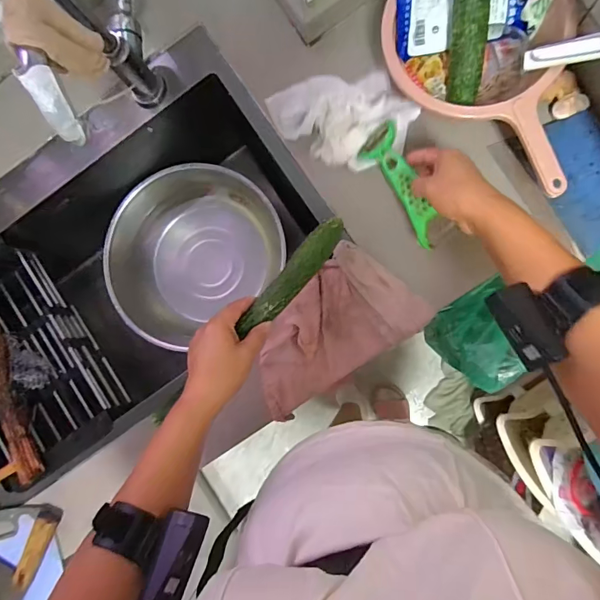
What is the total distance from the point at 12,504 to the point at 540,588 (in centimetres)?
73.0

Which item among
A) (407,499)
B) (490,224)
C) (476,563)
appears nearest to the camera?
(476,563)

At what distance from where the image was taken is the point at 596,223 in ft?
1.747

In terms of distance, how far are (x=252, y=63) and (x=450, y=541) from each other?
0.849 metres

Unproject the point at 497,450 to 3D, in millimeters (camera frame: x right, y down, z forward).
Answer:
(523, 399, 1052)

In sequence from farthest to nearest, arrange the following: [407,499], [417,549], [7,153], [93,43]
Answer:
[7,153]
[93,43]
[407,499]
[417,549]

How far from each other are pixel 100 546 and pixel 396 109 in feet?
1.979

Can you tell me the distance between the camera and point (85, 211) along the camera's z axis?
71.0 cm

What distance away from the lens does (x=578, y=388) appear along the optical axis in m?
0.314

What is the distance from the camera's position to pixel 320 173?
593 mm

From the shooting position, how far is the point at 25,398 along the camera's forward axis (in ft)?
2.219

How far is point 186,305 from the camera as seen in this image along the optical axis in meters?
0.815

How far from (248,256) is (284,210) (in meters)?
0.114

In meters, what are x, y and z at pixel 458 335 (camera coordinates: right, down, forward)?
(0.234, 0.052, 0.594)

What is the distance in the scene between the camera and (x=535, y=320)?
319mm

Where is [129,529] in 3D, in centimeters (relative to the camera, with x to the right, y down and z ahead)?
(-14.5, 19.8, 35.2)

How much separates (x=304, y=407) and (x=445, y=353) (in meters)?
0.767

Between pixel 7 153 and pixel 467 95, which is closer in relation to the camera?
pixel 467 95

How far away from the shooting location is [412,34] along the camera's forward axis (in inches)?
20.69

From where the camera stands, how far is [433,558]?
244 mm

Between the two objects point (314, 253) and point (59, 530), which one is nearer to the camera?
point (314, 253)

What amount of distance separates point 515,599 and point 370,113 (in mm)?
559
